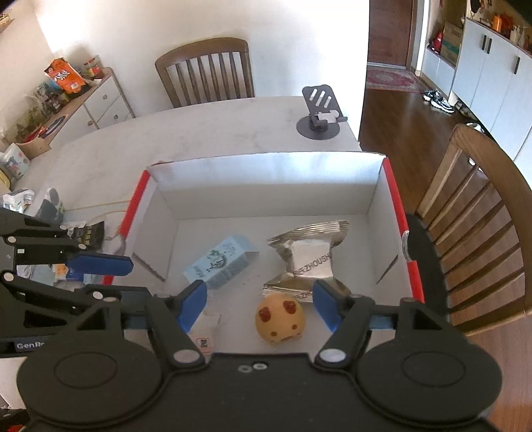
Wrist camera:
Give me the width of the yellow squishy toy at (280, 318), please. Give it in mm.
~43mm
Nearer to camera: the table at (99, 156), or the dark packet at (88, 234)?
the dark packet
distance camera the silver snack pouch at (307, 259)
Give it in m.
~0.249m
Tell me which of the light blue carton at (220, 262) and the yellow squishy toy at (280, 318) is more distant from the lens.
the light blue carton
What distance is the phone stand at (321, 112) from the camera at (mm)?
~378mm
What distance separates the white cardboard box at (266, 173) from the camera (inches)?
~10.7in
